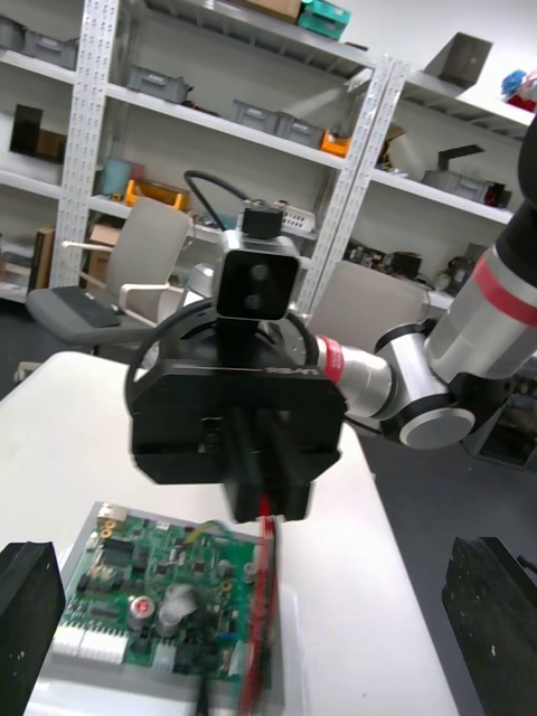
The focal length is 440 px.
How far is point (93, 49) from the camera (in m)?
2.067
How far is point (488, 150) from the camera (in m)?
2.688
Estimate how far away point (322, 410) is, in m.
0.250
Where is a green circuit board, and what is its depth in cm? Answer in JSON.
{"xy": [218, 577], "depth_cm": 40.3}
